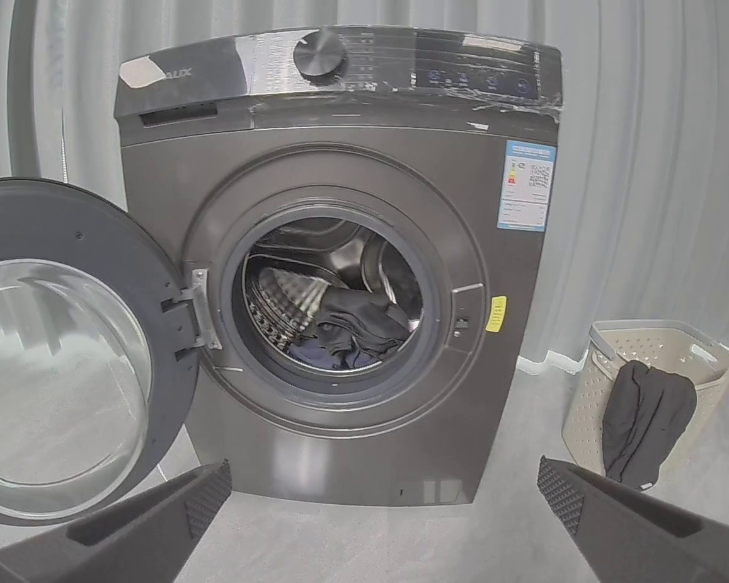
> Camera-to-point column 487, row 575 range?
47 centimetres
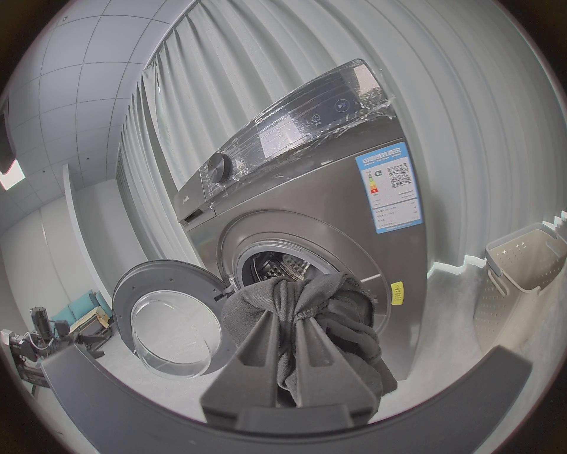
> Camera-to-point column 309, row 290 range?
8 centimetres
